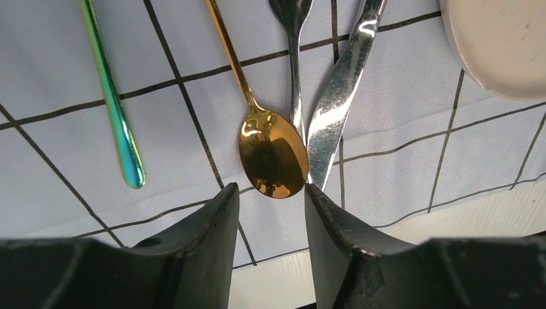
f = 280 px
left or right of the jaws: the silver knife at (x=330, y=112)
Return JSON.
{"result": "right"}
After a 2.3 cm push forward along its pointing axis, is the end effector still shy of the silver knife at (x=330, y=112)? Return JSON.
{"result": true}
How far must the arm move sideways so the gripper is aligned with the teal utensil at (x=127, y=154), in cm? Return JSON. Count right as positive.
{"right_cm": -7.9}
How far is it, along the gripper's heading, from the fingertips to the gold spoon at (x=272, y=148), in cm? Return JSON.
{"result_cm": 2.2}
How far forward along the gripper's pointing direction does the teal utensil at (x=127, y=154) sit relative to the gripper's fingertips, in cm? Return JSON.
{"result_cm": 1.6}
